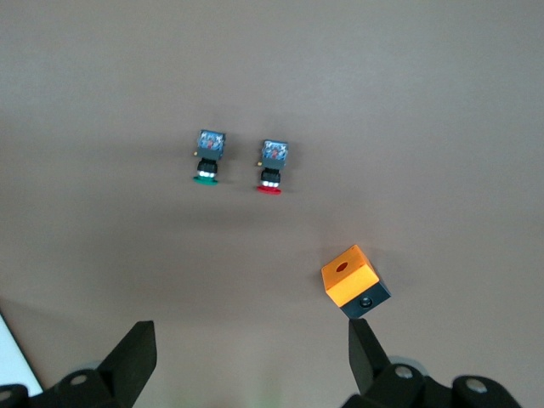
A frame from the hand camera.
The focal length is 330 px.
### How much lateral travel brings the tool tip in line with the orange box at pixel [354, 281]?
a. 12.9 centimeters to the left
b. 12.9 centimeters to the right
b

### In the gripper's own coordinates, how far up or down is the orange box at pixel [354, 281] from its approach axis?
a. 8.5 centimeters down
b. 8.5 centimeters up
a

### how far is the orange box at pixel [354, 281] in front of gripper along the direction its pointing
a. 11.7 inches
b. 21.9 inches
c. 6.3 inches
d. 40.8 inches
a

